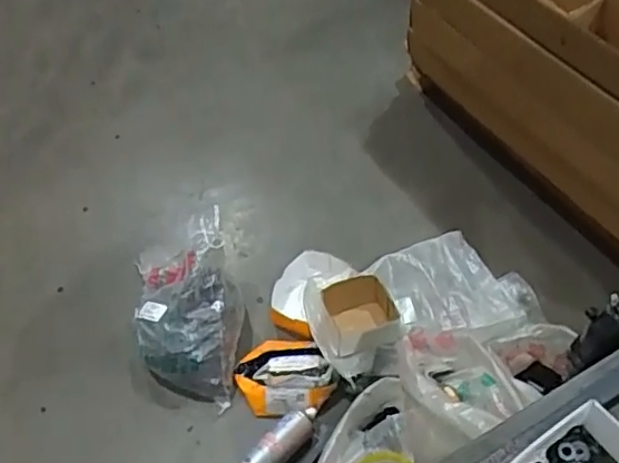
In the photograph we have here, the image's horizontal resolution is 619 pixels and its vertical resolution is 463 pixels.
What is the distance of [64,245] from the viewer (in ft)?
5.080

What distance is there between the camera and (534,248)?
5.411 feet

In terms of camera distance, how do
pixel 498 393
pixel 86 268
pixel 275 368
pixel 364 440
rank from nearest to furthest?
pixel 498 393
pixel 364 440
pixel 275 368
pixel 86 268

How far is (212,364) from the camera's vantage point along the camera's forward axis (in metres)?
1.317

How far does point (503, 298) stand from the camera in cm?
135.1

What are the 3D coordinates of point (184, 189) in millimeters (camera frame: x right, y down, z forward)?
(-306, -102, 1596)

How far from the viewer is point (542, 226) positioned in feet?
5.339

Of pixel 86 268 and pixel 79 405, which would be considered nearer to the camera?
pixel 79 405

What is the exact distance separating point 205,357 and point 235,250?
0.347 m

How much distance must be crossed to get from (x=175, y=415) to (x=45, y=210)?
610 mm

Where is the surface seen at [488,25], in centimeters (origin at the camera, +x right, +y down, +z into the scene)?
(43.0, -49.7, 157.1)

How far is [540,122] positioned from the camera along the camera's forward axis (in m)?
1.878

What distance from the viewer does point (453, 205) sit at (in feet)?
5.285

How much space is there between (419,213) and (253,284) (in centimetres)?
44.9

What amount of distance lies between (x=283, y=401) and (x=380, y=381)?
0.677 feet

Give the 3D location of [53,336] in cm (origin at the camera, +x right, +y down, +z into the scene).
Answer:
(-57.0, 23.5, 145.8)

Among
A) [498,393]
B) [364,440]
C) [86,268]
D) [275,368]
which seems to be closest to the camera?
[498,393]

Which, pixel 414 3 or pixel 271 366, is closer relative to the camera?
pixel 271 366

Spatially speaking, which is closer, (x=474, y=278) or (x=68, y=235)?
(x=474, y=278)

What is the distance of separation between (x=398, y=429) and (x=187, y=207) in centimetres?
69.7

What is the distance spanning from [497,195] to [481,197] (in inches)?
1.48

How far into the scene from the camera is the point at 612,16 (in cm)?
133.6

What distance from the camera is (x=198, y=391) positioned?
4.381 feet
